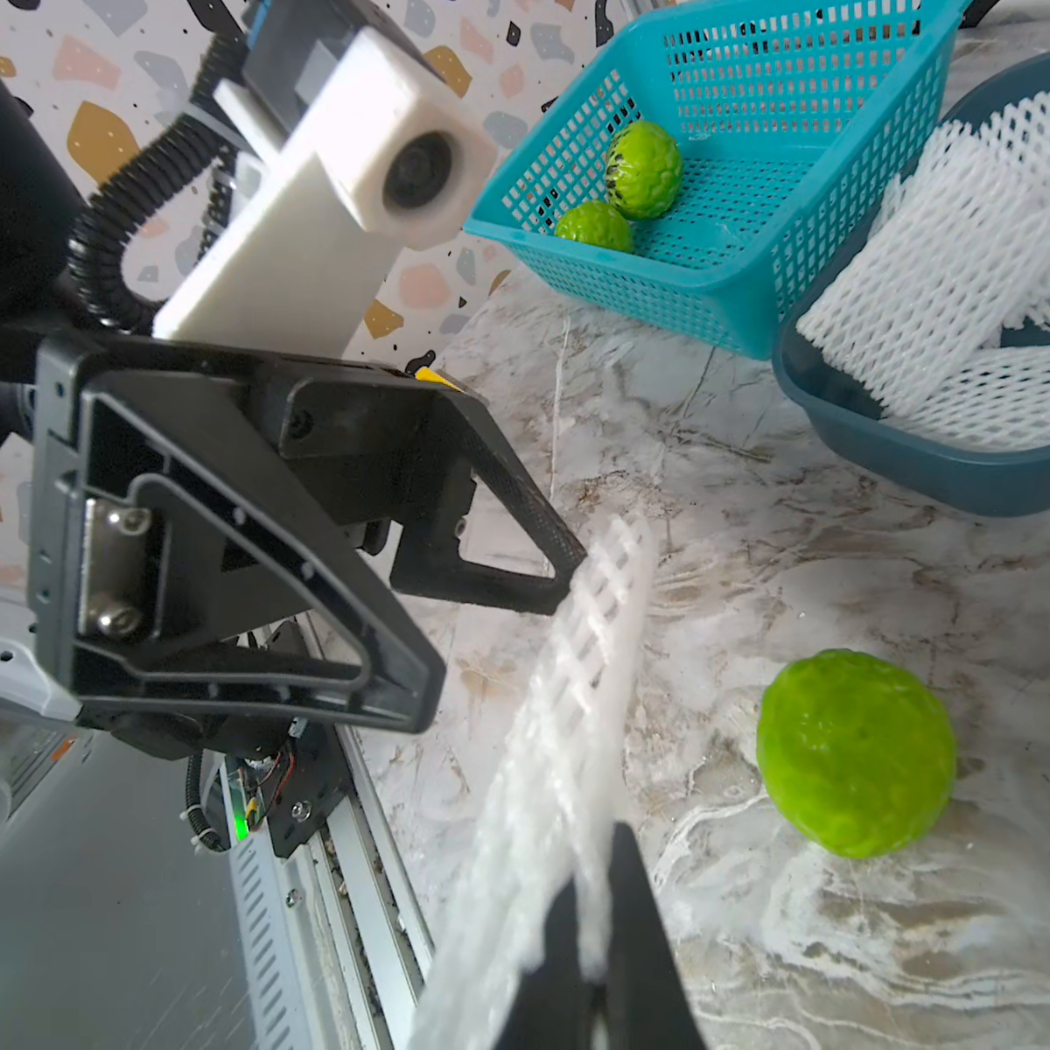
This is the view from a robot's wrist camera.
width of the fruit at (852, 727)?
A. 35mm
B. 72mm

B.

